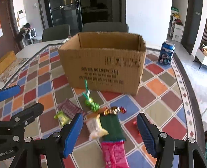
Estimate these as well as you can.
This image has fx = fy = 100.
Prompt: From the camera, how far is the blue Pepsi can at x=166, y=53?
Options: 0.372 meters | 2.500 meters | 0.702 meters | 1.325 meters
Response: 0.372 meters

Prompt: Could you estimate how far the open cardboard box at x=103, y=65 is from the camera?
Options: 0.499 meters | 0.129 meters | 0.982 meters | 0.253 meters
Response: 0.253 meters

Prompt: distance camera pixel x=157, y=17
Options: 0.996 meters | 1.539 meters | 3.670 meters | 2.376 meters
Response: 0.996 meters

Prompt: the camera and the pale chip bag at x=95, y=127 less than 0.3 meters apart?
Options: No | Yes
Response: Yes

Prompt: What is the depth value of the dark green packet at x=112, y=126?
Options: 0.115 meters | 0.238 meters | 0.080 meters | 0.165 meters
Response: 0.238 meters

Prompt: How far off is the pink packet at x=116, y=158 from whoever took this picture?
Options: 0.176 meters | 0.351 meters | 0.249 meters | 0.495 meters
Response: 0.176 meters

Prompt: The blue Pepsi can at x=166, y=53 is how far from pixel x=184, y=114?
Options: 0.408 meters | 0.624 meters | 0.267 meters | 0.175 meters
Response: 0.267 meters

